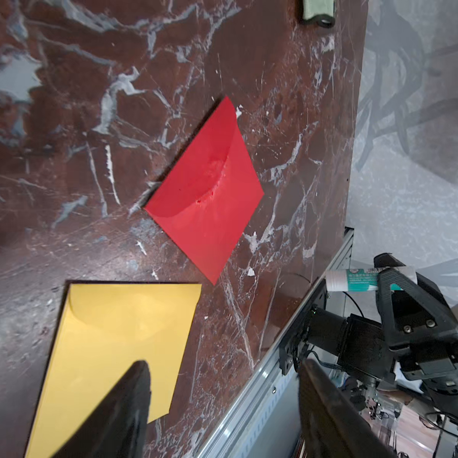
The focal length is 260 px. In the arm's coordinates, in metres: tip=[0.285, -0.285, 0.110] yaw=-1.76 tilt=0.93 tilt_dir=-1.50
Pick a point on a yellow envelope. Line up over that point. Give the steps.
Yellow envelope: pixel (123, 325)
Going straight down, the gripper lands at: (98, 293)
Offset right in the picture ≈ 0.013 m
Offset up in the picture ≈ -0.028 m
Picture right, in the arm's axes = (cos(yaw), sin(yaw)) = (cos(-1.76), sin(-1.76)) = (-0.188, -0.982)
Picture up, in the arm's axes = (-sin(yaw), cos(yaw)) = (0.982, -0.188)
Move = offset right · picture right + offset up · picture up = 0.013 · (-0.188, -0.982) + (-0.028) · (0.982, -0.188) = (-0.030, -0.008) m
Target = tip + move = (0.285, -0.285) + (-0.030, -0.008) = (0.255, -0.293) m
Distance to move = √((-0.030)² + (-0.008)²) = 0.031 m
Lined up before the move (within 0.02 m)? 0.031 ≥ 0.02, so no
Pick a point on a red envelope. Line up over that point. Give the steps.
Red envelope: pixel (204, 202)
Going straight down, the gripper lands at: (98, 293)
Offset right in the picture ≈ 0.088 m
Offset up in the picture ≈ 0.038 m
Picture right, in the arm's axes = (cos(yaw), sin(yaw)) = (cos(-1.76), sin(-1.76)) = (-0.188, -0.982)
Picture up, in the arm's axes = (-sin(yaw), cos(yaw)) = (0.982, -0.188)
Move = offset right · picture right + offset up · picture up = 0.088 · (-0.188, -0.982) + 0.038 · (0.982, -0.188) = (0.021, -0.094) m
Target = tip + move = (0.285, -0.285) + (0.021, -0.094) = (0.306, -0.379) m
Distance to move = √(0.021² + (-0.094)²) = 0.096 m
Lined up before the move (within 0.02 m)? 0.096 ≥ 0.02, so no
